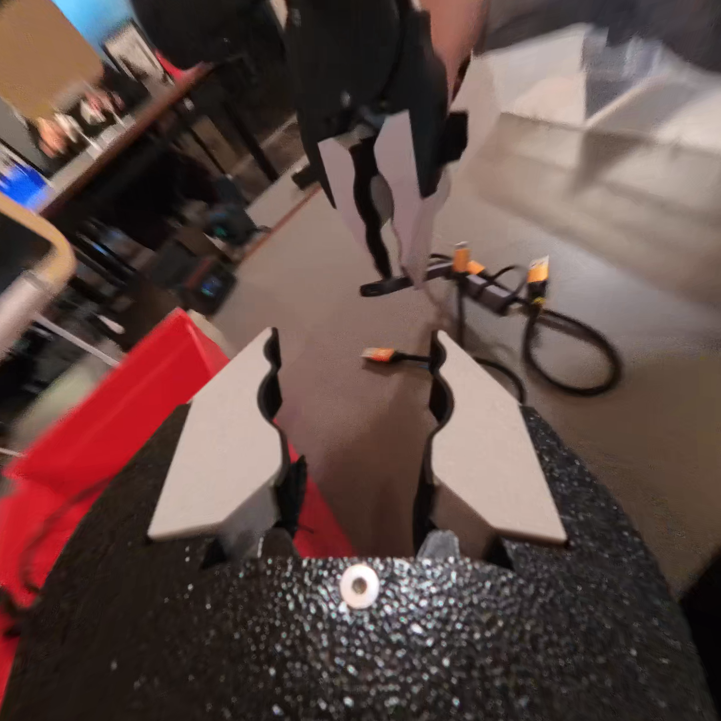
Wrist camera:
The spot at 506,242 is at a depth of 30.5cm.
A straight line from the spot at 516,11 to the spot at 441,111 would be 9.9cm long.
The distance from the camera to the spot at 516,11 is 18.5cm.
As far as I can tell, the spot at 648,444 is 17.9cm from the camera.
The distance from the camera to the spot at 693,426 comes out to 17.5cm.
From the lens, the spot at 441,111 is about 15.5cm away.
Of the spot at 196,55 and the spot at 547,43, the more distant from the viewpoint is the spot at 547,43.
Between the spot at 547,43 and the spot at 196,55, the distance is 36.8cm.
